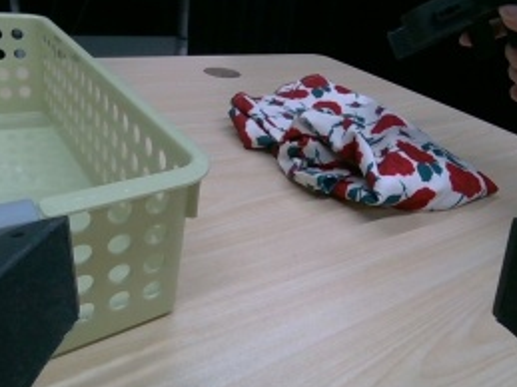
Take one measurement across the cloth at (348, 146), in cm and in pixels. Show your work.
Physical span ≈ 22.2 cm
Edge pixels: (236, 95), (468, 202)
Span in the image = √((468 - 236)² + (202 - 95)²) = 255 px
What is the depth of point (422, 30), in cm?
28.8
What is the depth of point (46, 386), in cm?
17.0
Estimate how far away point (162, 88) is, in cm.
49.5
